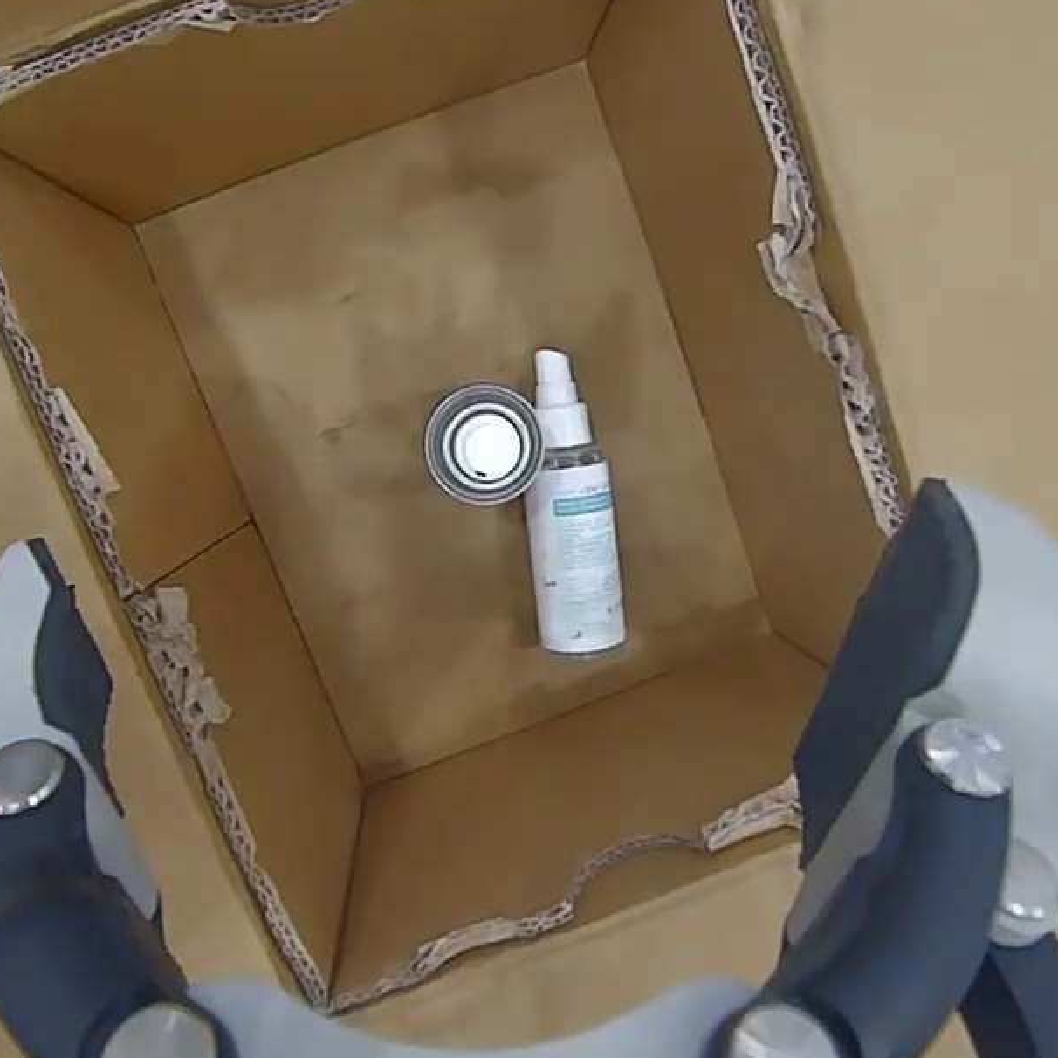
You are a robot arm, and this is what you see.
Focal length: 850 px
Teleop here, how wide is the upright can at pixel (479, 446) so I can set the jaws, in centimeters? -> 4.9 cm.
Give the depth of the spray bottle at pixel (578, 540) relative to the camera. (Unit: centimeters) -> 36.3 cm.
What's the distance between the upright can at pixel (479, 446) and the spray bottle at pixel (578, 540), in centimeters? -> 5.8 cm.
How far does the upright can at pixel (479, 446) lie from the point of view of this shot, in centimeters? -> 36.0 cm.
